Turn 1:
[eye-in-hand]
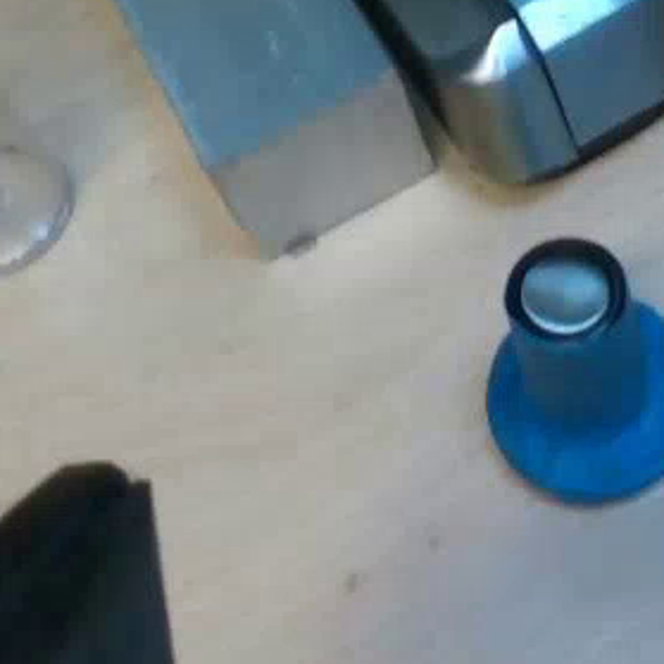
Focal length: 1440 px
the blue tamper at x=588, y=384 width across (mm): 49
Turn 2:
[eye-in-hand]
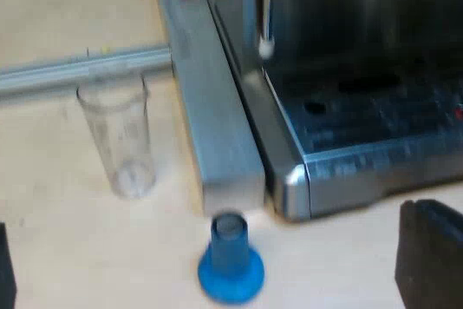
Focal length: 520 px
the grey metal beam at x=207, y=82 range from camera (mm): 490
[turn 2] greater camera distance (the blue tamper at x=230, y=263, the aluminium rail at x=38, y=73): aluminium rail
